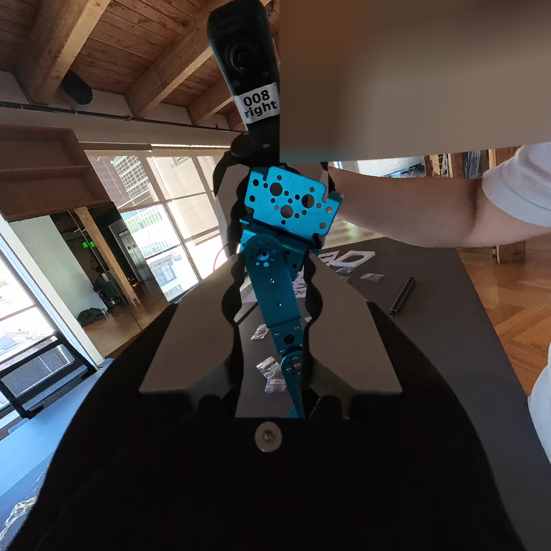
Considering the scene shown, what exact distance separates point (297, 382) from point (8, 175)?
3.403 metres

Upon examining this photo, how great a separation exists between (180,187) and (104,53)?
6.497 feet

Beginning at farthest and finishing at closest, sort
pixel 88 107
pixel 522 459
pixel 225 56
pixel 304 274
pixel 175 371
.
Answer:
pixel 88 107 > pixel 522 459 > pixel 225 56 > pixel 304 274 > pixel 175 371

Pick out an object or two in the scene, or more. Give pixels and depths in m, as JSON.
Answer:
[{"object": "black rod", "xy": [402, 295], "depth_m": 0.533}, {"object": "dark table", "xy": [417, 268], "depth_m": 0.653}]

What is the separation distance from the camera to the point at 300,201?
5.40 inches

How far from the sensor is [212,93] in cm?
405.1

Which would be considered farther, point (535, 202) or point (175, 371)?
point (535, 202)

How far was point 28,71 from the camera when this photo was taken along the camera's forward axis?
7.658 ft

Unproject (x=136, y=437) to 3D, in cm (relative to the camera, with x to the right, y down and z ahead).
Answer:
(-3.2, 3.7, 5.4)

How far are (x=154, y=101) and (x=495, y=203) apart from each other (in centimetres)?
432.5

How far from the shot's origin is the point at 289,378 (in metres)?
0.162

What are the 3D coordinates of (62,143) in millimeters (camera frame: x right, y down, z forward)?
(-2468, -1526, 2681)

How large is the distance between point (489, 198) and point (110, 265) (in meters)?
3.227

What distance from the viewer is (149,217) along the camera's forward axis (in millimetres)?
3845

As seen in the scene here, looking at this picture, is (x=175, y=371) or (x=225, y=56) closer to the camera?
(x=175, y=371)

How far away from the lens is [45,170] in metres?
2.352

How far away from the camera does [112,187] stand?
3.310 metres

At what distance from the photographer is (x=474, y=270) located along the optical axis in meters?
2.418
